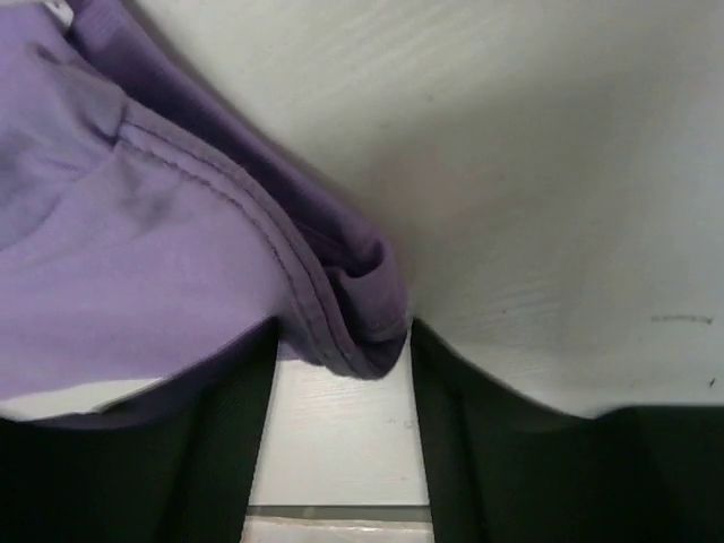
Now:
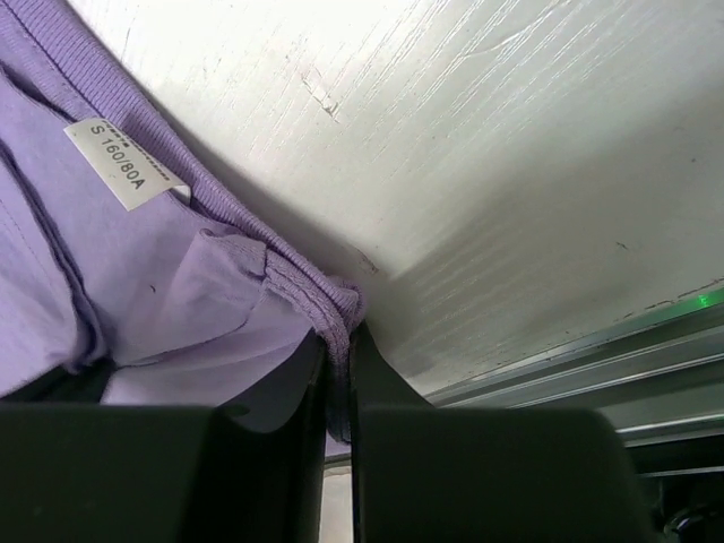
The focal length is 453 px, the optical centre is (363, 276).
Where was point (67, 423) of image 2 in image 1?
on the gripper
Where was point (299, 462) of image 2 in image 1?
on the gripper
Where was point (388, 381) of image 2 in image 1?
on the gripper
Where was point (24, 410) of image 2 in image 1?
on the gripper
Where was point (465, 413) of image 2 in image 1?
on the gripper
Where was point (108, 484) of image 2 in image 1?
on the gripper
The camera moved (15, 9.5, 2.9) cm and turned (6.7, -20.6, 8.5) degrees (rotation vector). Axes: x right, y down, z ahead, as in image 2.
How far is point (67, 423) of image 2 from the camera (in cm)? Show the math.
In image 1: it moves with the camera, so can't triangulate
Depth by eye ≈ 3.5 cm
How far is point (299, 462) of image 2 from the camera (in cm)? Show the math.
In image 1: it moves with the camera, so can't triangulate
Depth by eye ≈ 6.8 cm
